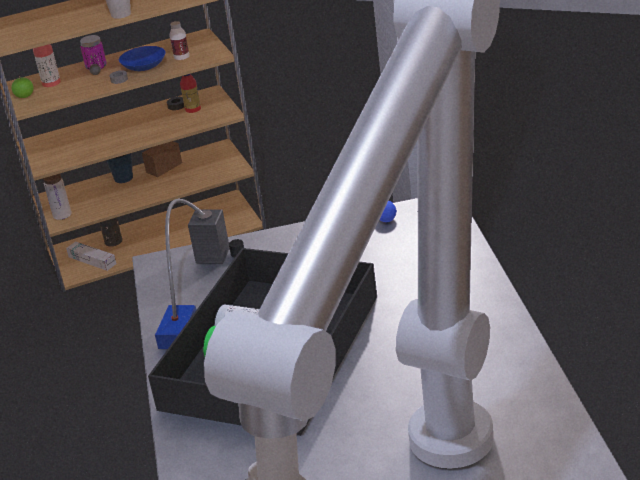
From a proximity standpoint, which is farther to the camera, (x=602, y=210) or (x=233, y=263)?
(x=602, y=210)

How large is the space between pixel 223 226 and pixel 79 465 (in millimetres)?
1146

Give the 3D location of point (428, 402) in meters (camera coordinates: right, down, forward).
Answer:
(0.161, 0.241, 1.810)

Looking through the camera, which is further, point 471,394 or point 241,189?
point 241,189

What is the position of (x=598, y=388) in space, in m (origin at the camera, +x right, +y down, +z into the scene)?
(0.739, 0.394, 3.234)

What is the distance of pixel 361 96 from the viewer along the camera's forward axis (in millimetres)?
4842

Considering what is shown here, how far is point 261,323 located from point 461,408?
59.2 centimetres

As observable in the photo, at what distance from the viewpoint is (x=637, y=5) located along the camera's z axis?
5158 millimetres

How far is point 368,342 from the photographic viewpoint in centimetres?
211.1

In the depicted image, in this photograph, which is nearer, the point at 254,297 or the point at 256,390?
the point at 256,390

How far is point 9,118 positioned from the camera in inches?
152.50

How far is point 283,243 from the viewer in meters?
2.408

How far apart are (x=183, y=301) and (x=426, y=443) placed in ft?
2.102

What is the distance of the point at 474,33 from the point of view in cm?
153.3

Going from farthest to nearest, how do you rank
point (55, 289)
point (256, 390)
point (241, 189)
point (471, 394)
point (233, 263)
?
point (241, 189) > point (55, 289) > point (233, 263) > point (471, 394) > point (256, 390)

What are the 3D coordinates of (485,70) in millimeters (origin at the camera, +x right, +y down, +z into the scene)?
(666, -682, 4905)

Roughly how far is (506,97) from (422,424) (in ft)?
9.817

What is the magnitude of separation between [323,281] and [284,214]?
9.294ft

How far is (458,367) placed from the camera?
1722mm

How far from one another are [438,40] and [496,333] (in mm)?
727

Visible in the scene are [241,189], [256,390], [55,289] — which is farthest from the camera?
[241,189]

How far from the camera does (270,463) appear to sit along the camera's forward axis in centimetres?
134.7

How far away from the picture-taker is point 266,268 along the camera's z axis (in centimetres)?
227.4
